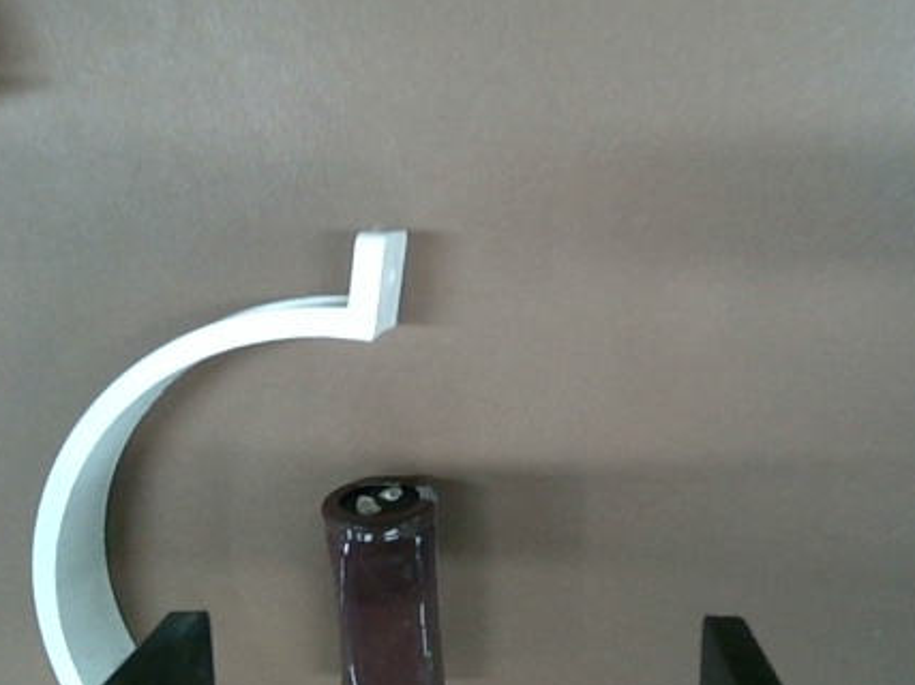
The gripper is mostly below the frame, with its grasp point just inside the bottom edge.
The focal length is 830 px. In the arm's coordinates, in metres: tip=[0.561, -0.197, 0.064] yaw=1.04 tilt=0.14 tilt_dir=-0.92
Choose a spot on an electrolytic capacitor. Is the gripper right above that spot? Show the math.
Electrolytic capacitor: pixel (386, 606)
Spot straight below the gripper: (484, 515)
Error right in the picture ≈ -0.023 m
Error up in the picture ≈ -0.014 m
Picture right, in the arm's axes = (cos(yaw), sin(yaw)) = (cos(1.04), sin(1.04)) = (0.506, 0.862)
Picture up, in the arm's axes = (-sin(yaw), cos(yaw)) = (-0.862, 0.506)
Move = error right × picture right + error up × picture up = -0.023 × (0.506, 0.862) + (-0.014) × (-0.862, 0.506) = (0.000, -0.027) m
Target = tip + move = (0.561, -0.197) + (0.000, -0.027) = (0.561, -0.224) m
Length of the move = √(0.000² + (-0.027)²) = 0.027 m
Lined up (within 0.02 m)? 0.027 ≥ 0.02, so no
